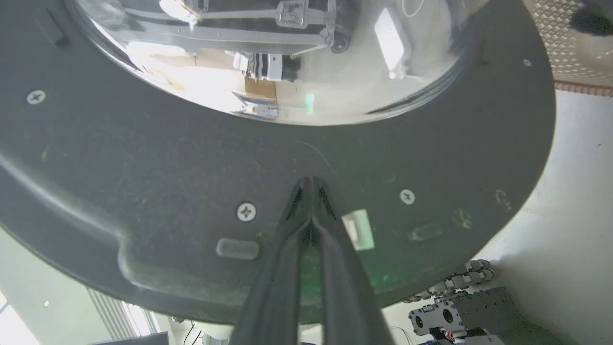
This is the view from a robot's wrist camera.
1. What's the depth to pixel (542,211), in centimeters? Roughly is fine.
41
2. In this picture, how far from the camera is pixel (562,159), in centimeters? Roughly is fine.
38
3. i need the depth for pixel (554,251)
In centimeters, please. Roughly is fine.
39
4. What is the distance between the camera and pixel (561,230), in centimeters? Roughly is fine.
38
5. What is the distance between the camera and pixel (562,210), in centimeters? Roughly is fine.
38
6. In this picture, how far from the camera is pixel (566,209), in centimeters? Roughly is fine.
38
